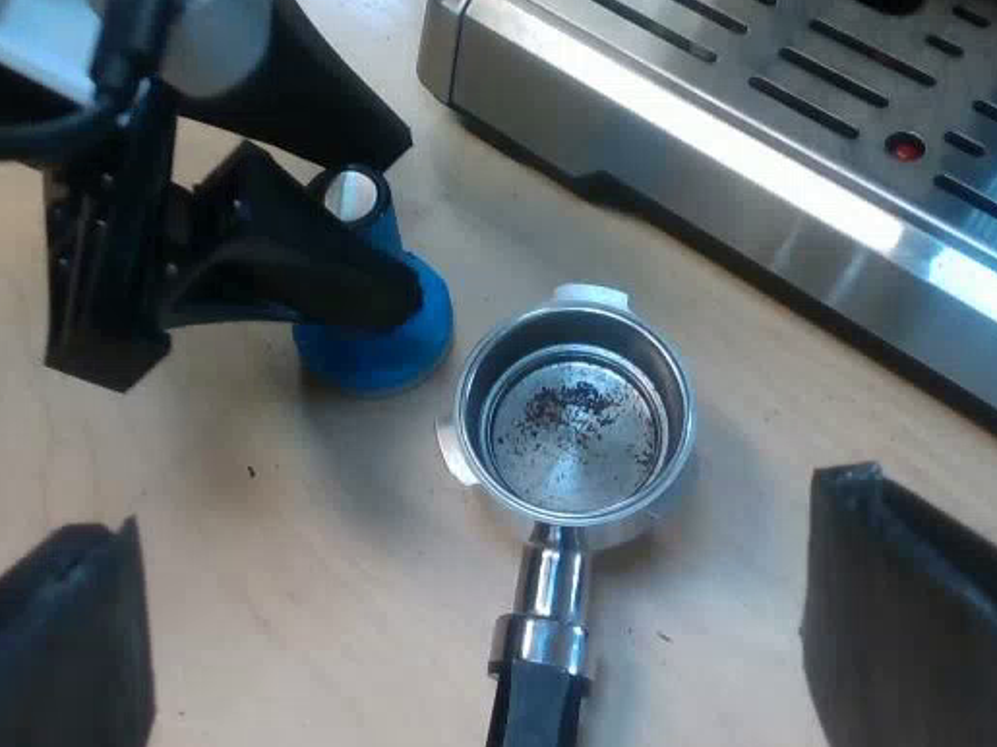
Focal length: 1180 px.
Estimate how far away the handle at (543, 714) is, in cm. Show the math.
Actual size ≈ 2.0 cm
Endpoints: (494, 707), (578, 720)
Apparent size = √((578 - 494)² + (720 - 707)²) = 85 px
Depth = focal length · actual size / apparent size = 1180 · 2.0 / 85 = 27.8 cm
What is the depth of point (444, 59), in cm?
40.4
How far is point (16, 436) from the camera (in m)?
0.37
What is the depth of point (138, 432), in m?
0.37
